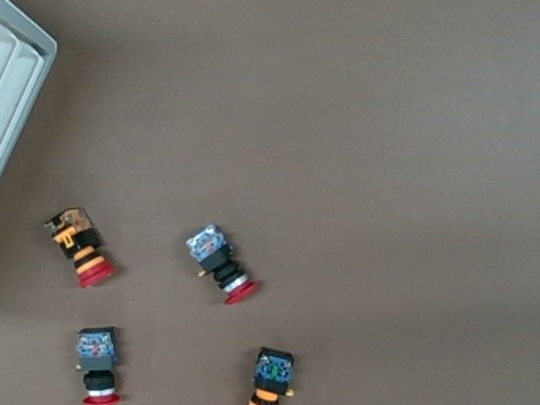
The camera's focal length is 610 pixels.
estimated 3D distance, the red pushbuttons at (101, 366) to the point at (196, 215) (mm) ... 179
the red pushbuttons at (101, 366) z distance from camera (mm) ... 585
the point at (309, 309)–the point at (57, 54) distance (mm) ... 358
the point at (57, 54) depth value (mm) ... 599
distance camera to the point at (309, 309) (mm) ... 625
